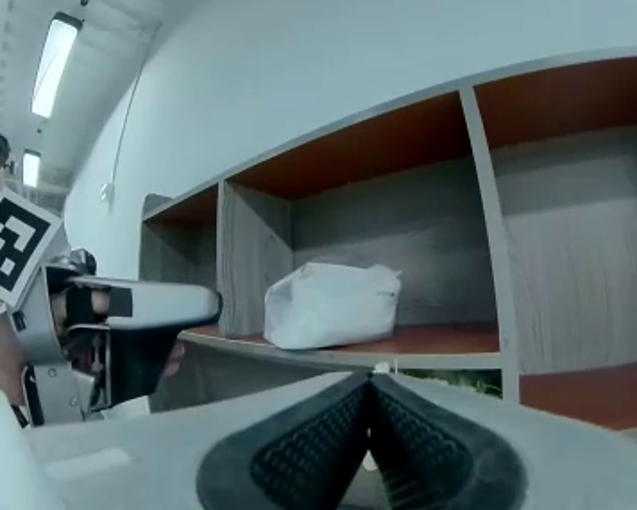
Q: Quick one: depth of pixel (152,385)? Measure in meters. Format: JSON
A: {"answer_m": 0.20}
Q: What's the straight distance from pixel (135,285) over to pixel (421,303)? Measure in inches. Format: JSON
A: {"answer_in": 11}
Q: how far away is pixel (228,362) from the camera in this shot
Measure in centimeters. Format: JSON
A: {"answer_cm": 53}
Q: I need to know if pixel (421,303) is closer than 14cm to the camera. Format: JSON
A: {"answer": false}
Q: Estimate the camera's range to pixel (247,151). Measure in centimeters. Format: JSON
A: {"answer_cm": 54}
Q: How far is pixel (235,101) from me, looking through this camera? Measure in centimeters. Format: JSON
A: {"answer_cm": 59}
